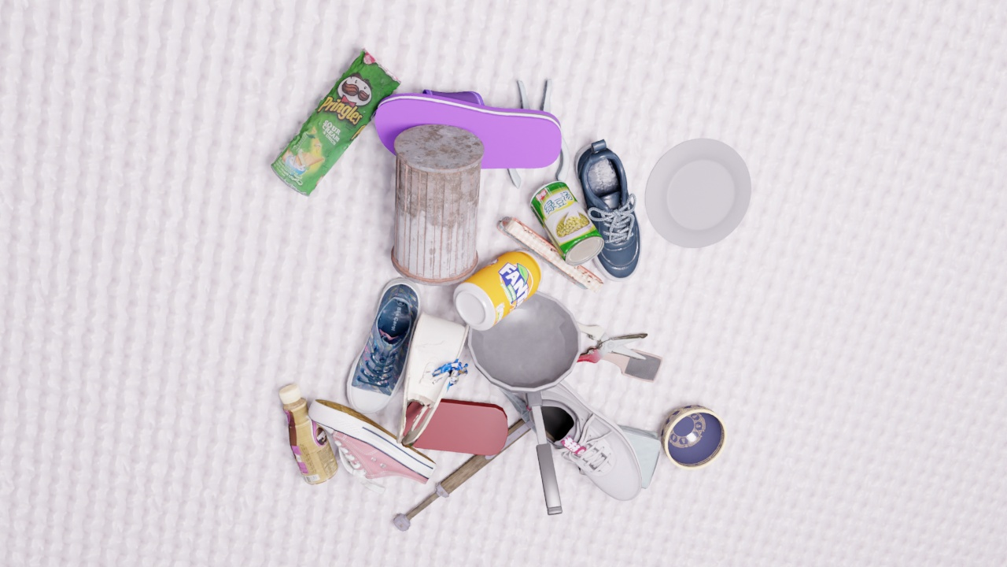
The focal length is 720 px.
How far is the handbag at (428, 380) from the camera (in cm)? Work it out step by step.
Edges: (434, 316), (408, 446)
Physical span parallel to the image plane ≈ 19.8 cm
Span in pixels = sqrt((434 - 408)^2 + (446 - 316)^2) = 133 px
Distance = focal length * physical span / span in pixels = 720 * 19.8 / 133 = 107.2 cm
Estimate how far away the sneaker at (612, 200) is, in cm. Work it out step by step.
Edges: (596, 141), (625, 278)
Physical span parallel to the image plane ≈ 21.7 cm
Span in pixels = sqrt((625 - 596)^2 + (278 - 141)^2) = 140 px
Distance = focal length * physical span / span in pixels = 720 * 21.7 / 140 = 111.6 cm
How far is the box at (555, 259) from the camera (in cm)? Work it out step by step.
Edges: (501, 219), (600, 289)
Physical span parallel to the image plane ≈ 19.0 cm
Span in pixels = sqrt((600 - 501)^2 + (289 - 219)^2) = 121 px
Distance = focal length * physical span / span in pixels = 720 * 19.0 / 121 = 113.1 cm
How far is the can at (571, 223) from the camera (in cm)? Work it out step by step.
Edges: (542, 186), (589, 260)
Physical span parallel to the image plane ≈ 13.4 cm
Span in pixels = sqrt((589 - 542)^2 + (260 - 186)^2) = 88 px
Distance = focal length * physical span / span in pixels = 720 * 13.4 / 88 = 109.6 cm
